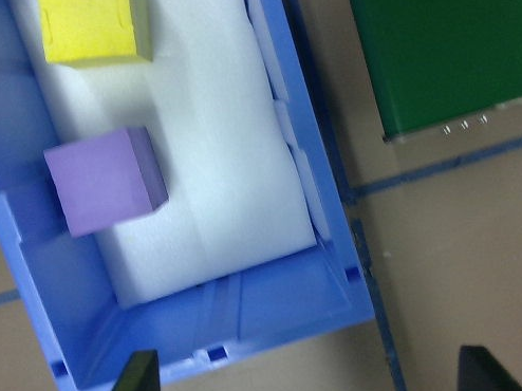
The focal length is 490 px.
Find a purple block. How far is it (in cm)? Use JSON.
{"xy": [108, 179], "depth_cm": 34.0}
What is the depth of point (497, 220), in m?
0.438
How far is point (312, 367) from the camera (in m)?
0.453
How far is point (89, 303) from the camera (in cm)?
35.4
